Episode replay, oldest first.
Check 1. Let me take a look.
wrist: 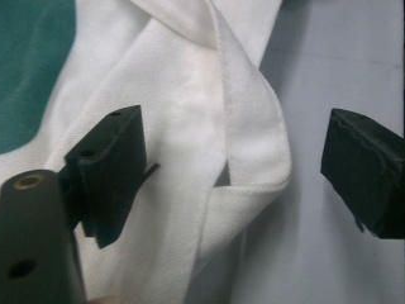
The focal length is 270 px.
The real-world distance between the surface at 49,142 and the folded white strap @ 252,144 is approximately 9 cm.
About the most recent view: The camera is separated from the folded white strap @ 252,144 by 9 cm.
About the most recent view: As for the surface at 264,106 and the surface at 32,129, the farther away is the surface at 32,129.
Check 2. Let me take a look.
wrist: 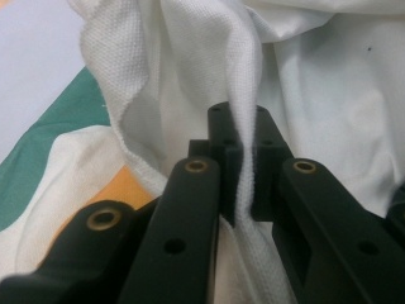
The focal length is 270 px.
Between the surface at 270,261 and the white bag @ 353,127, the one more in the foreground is the surface at 270,261.
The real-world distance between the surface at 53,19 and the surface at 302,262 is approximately 27 cm.
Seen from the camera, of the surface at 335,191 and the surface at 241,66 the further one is the surface at 241,66.
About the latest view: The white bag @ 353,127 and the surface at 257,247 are 12 cm apart.
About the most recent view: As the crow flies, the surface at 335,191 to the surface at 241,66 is 6 cm.
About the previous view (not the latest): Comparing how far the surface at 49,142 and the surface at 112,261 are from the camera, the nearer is the surface at 112,261.
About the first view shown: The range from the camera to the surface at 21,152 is 12 cm.
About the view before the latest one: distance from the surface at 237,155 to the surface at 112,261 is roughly 5 cm
